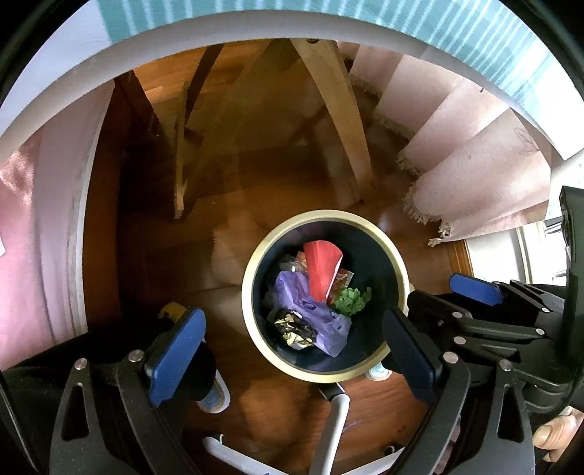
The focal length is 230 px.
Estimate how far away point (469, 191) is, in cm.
35.0
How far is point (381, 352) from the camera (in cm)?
27.4
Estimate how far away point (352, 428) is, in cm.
46.0
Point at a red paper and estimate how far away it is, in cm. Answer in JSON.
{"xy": [323, 256], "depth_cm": 31.6}
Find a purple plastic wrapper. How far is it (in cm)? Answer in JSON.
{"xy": [291, 287], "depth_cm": 34.5}
